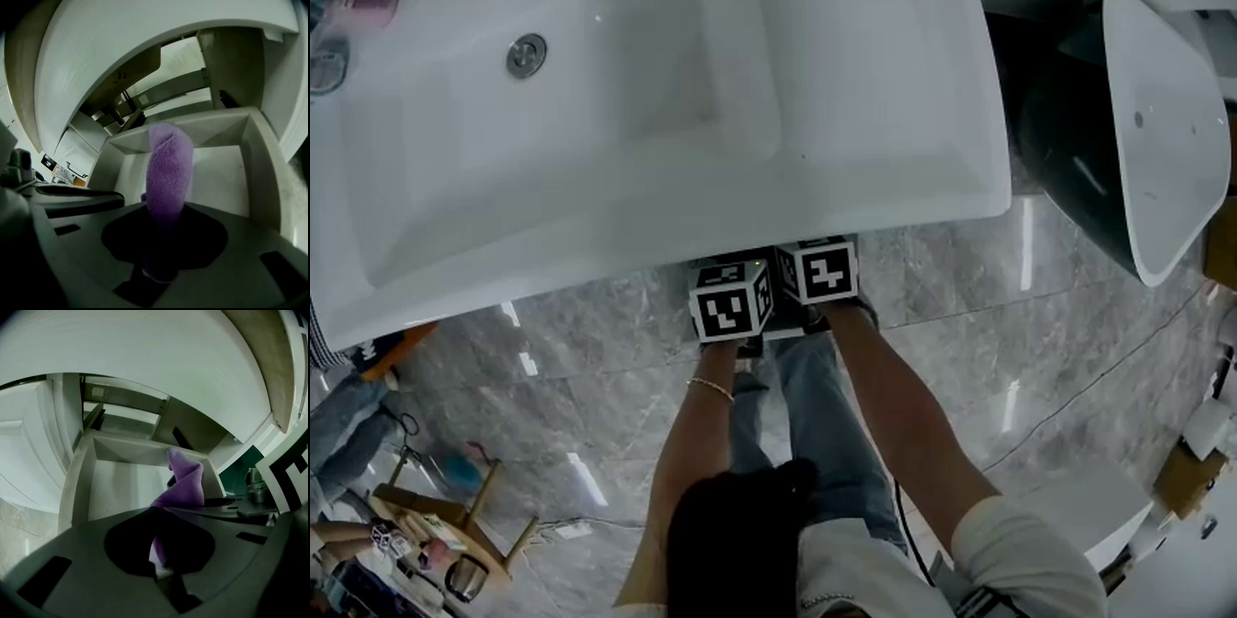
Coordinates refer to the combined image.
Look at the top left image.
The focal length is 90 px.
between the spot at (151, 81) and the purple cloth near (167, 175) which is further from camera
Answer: The spot at (151, 81)
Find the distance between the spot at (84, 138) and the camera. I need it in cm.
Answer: Roughly 16.0 cm
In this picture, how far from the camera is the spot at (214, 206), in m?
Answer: Roughly 0.083 m
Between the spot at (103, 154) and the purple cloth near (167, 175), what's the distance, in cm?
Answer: Roughly 14.7 cm
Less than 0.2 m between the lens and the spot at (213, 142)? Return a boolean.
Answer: True
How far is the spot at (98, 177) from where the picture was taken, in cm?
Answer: Roughly 15.6 cm
